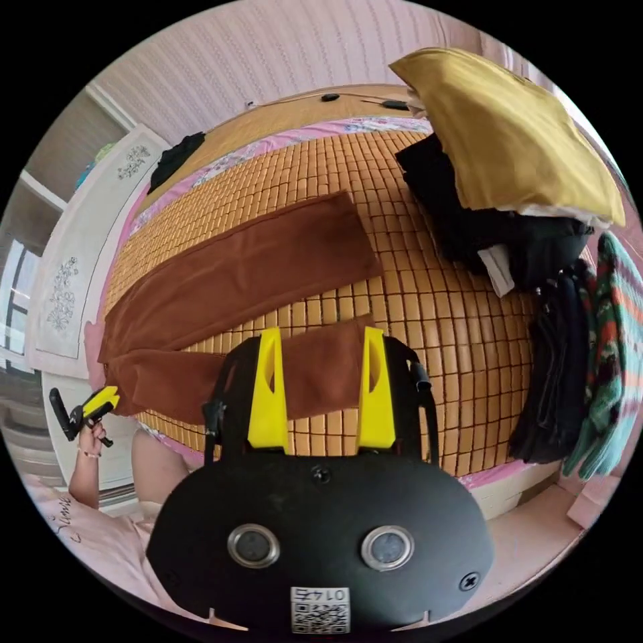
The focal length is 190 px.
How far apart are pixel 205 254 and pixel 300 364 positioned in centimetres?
36.8

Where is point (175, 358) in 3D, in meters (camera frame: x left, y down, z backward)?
(0.321, 0.068, -0.329)

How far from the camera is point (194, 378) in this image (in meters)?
0.31

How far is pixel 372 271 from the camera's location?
11.42 inches

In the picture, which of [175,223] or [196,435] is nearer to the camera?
[196,435]

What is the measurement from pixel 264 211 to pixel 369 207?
24.2cm

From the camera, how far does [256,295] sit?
331 mm

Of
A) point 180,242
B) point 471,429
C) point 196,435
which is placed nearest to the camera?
point 471,429

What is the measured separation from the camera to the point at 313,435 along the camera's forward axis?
26.1 centimetres

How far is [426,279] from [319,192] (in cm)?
30.0

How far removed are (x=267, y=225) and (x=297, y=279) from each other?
0.536 feet

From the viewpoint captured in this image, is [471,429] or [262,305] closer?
[471,429]

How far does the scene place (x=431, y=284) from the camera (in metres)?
0.27

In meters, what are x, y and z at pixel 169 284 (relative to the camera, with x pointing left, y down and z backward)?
(0.427, -0.117, -0.408)

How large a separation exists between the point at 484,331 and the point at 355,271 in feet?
0.77

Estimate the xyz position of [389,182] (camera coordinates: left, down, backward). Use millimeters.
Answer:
(-146, -319, -327)

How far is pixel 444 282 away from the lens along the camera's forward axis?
25.9 centimetres

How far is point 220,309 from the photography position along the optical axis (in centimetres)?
34.8

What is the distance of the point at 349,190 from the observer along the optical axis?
13.53 inches

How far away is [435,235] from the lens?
280mm

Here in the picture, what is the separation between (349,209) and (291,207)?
13.0 centimetres

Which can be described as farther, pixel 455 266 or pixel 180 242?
pixel 180 242

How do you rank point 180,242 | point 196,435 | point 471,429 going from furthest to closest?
1. point 180,242
2. point 196,435
3. point 471,429
